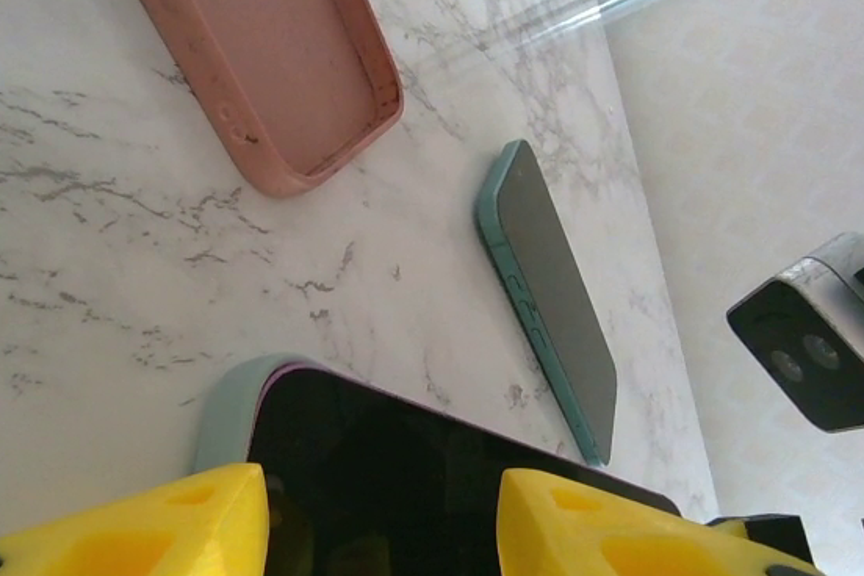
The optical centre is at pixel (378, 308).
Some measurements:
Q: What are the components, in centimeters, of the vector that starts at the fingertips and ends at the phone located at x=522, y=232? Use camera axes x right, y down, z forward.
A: (5.6, -6.0, 14.8)
